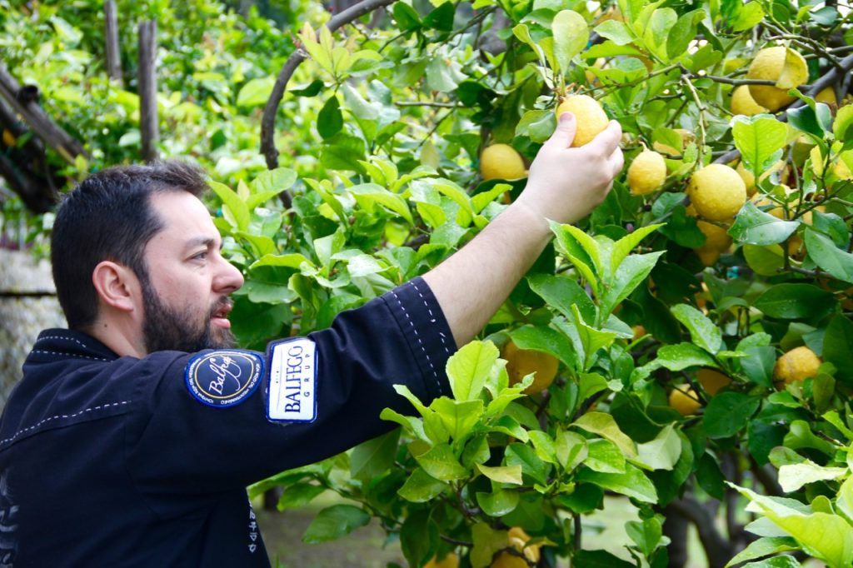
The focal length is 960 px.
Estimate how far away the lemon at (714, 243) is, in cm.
149.1
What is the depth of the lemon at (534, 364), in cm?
135.9
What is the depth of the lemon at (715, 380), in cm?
155.1
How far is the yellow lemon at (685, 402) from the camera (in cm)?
165.6
